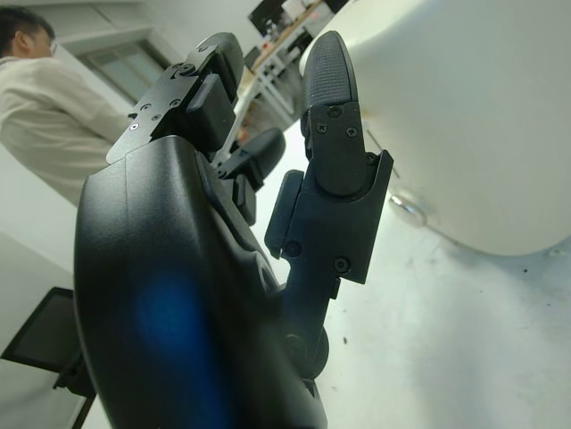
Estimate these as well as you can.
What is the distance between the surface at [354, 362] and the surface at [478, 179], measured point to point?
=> 4 inches
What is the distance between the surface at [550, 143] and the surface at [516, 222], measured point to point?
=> 1 inch
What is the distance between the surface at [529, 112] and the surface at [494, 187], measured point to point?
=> 1 inch
